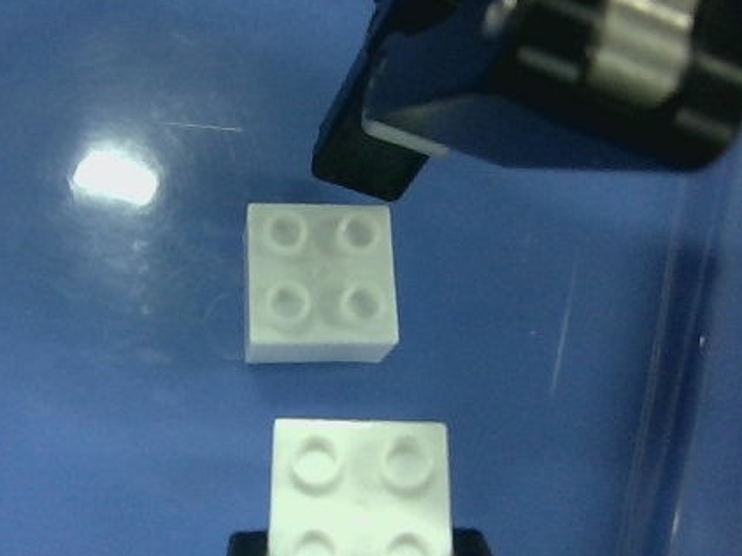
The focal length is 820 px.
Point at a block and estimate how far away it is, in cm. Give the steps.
Position in the image: (358, 525)
Opposite edges: (270, 512), (449, 515)
Span in pixels = √((449 - 270)² + (515 - 512)²) = 179 px
Real span ≈ 3.1 cm
Distance = focal length × real span / span in pixels = 820 × 3.1 / 179 = 14.2 cm
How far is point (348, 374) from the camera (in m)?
0.189
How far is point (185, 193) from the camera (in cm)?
19.9
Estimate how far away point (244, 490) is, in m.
0.179
